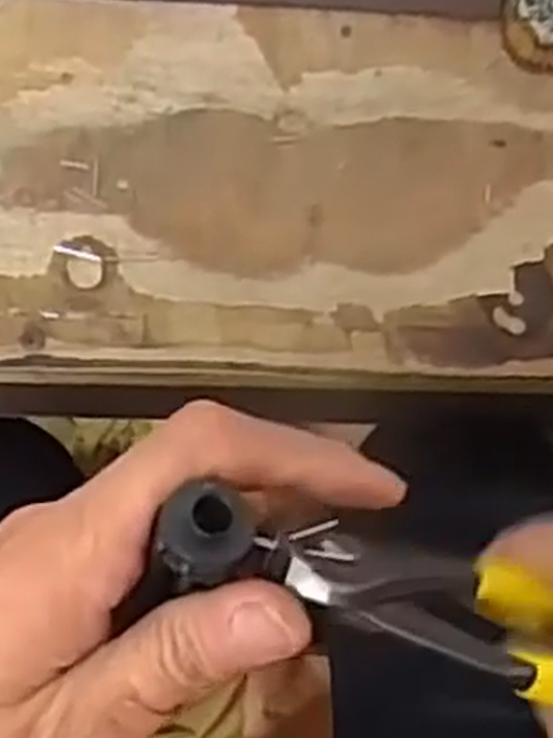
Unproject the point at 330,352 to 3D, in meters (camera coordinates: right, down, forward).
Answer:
(0.020, -0.005, 0.424)

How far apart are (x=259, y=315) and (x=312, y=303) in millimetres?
21

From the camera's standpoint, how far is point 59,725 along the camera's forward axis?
213 mm

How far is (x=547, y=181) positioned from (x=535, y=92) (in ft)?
0.131

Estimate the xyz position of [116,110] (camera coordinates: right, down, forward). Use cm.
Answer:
(-6.6, -10.3, 46.1)

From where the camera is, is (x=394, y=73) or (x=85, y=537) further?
(x=394, y=73)

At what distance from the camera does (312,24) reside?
48.6cm

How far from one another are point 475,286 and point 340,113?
0.093 meters

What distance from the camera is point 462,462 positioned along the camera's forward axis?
50.9 centimetres

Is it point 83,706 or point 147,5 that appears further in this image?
point 147,5

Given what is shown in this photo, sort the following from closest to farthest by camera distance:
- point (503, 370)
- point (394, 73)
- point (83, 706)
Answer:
point (83, 706) < point (503, 370) < point (394, 73)

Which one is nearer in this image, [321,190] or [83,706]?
[83,706]

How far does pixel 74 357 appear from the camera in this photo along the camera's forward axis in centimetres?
41.6

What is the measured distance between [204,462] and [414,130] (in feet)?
0.918

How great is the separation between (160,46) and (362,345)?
0.157 metres

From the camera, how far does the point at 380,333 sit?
42.9 centimetres

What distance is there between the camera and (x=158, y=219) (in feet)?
1.447

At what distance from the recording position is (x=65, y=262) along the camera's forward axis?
0.430m

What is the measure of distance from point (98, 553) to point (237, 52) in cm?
31.0

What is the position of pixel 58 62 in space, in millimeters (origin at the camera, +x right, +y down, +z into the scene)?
(-91, -124, 469)

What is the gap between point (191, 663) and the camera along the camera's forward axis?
0.217 m

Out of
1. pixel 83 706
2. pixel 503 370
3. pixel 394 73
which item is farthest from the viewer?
pixel 394 73

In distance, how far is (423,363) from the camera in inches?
16.77
